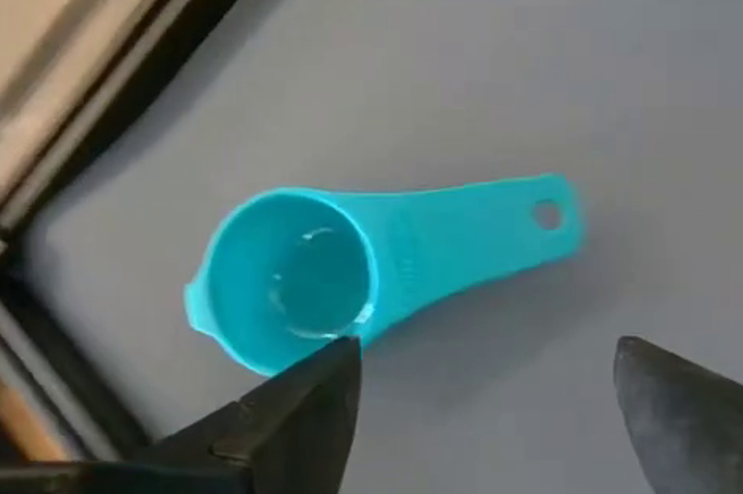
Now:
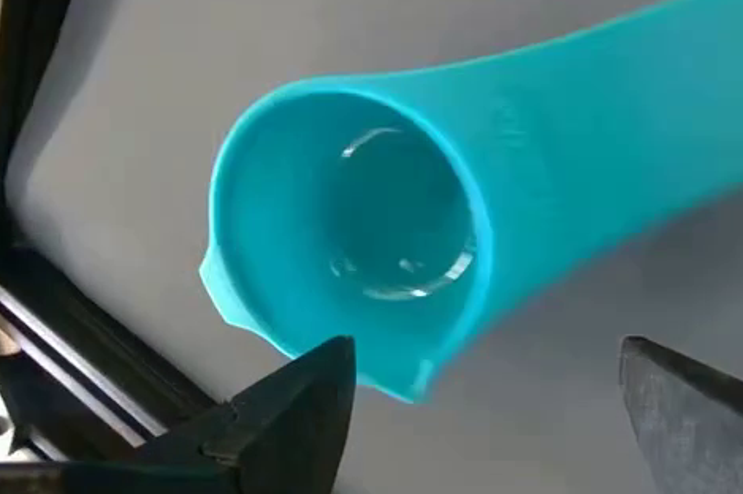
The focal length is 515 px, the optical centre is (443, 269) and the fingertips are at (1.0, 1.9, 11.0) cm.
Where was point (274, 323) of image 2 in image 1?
[231, 337]
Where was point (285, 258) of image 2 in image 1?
[246, 295]
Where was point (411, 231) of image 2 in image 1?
[328, 296]
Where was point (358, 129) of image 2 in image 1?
[313, 225]
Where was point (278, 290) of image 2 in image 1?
[236, 316]
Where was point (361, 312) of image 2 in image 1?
[287, 341]
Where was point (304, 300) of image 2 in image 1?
[252, 325]
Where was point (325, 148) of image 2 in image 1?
[290, 232]
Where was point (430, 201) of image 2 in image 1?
[346, 278]
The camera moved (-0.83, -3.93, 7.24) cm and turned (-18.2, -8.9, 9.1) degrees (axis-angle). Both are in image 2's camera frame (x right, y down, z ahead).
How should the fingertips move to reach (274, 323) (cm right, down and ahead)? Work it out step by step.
Same point in image 1: (231, 337)
Lens distortion: small
Corrected for the turn = (231, 337) rotated by (18.2, 8.9, -9.1) degrees = (320, 198)
Parallax in y = 198 − 323 = -125 px
Pixels from centre = 198 − 269 = -71 px
Depth = (focal length × move down − pixels from centre × move ahead) / parallax = (515 × (-3.93) − (-71) × 7.24) / (-125) = (-2023.95 − (-514.04)) / (-125) = -1509.91 / (-125) = 12.1 cm
Right of the camera = (x − centre x) × depth / focal length = (274 − 443) × 12.1 / 515 = -4.0 cm
Down from the camera = (y − centre y) × depth / focal length = (323 − 269) × 12.1 / 515 = 1.3 cm
Offset = (right, down, depth) − fingertips = (-4.0, 1.3, 12.1) − (1.0, 1.9, 11.0) = (-5.0, -0.6, 1.1) cm
Between the fingers? maybe
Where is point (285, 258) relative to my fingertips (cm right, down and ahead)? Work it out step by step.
Same point in image 1: (246, 295)
Lens distortion: small
Corrected for the turn = (246, 295) rotated by (18.2, 8.9, -9.1) degrees = (323, 156)
Parallax in y = 156 − 258 = -102 px
Pixels from centre = 156 − 269 = -113 px
Depth = (focal length × move down − pixels from centre × move ahead) / parallax = (515 × (-3.93) − (-113) × 7.24) / (-102) = (-2023.95 − (-818.12)) / (-102) = -1205.83 / (-102) = 11.8 cm
Right of the camera = (x − centre x) × depth / focal length = (285 − 443) × 11.8 / 515 = -3.6 cm
Down from the camera = (y − centre y) × depth / focal length = (258 − 269) × 11.8 / 515 = -0.3 cm
Offset = (right, down, depth) − fingertips = (-3.6, -0.3, 11.8) − (1.0, 1.9, 11.0) = (-4.6, -2.2, 0.8) cm
Between the fingers? no
